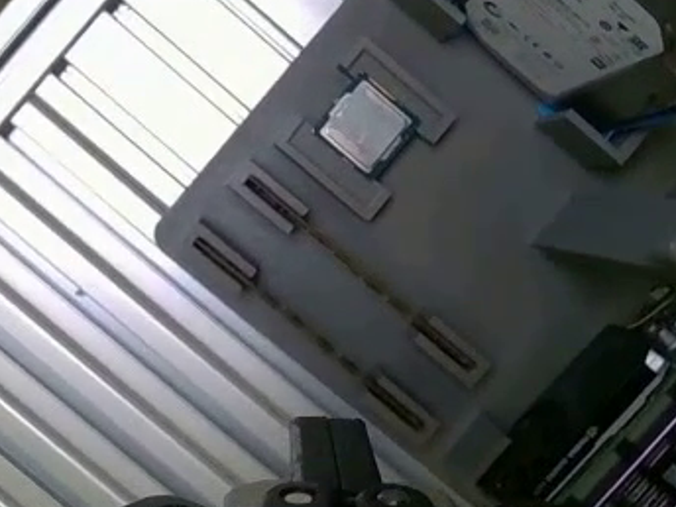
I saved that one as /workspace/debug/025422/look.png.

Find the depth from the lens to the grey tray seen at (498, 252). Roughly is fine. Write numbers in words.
Thirty-eight centimetres.
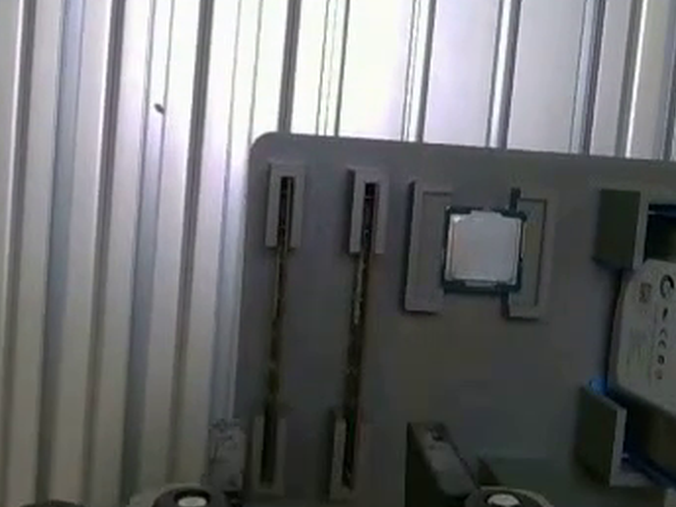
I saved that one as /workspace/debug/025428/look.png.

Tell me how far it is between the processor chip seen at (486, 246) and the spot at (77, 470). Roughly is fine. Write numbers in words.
Twenty-two centimetres.
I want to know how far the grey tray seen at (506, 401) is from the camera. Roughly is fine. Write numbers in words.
Thirty-seven centimetres.
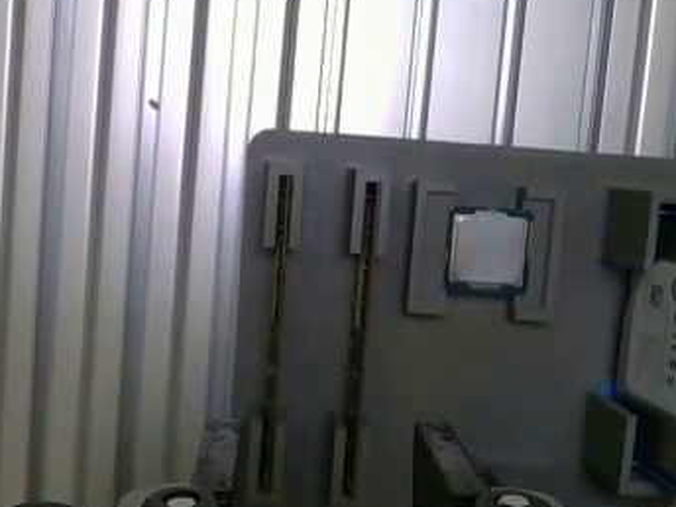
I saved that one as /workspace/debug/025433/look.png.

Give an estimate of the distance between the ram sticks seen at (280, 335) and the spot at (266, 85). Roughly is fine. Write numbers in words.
Eleven centimetres.
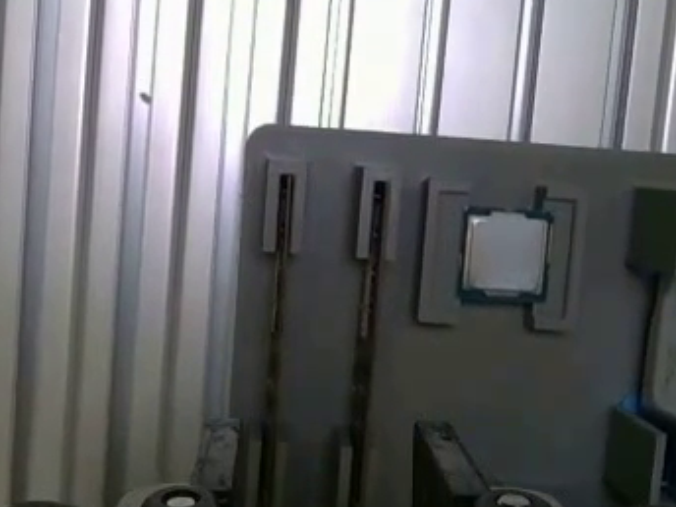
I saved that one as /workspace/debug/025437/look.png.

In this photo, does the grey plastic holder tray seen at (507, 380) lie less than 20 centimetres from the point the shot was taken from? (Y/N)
N.
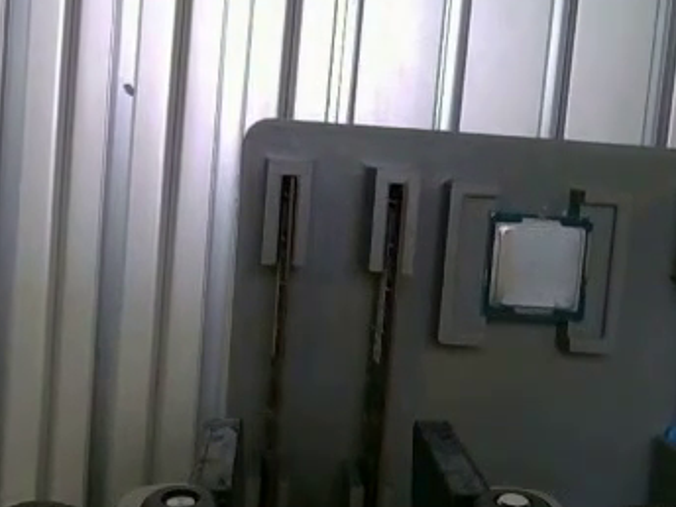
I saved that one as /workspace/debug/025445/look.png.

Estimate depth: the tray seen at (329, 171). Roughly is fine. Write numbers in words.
Twenty-eight centimetres.
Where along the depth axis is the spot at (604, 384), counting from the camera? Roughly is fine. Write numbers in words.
Thirty centimetres.
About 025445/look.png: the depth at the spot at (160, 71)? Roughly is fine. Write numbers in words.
Twenty-eight centimetres.
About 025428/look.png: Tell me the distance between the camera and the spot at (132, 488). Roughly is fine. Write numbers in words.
Thirty-six centimetres.
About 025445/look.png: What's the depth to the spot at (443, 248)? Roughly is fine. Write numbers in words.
Twenty-eight centimetres.
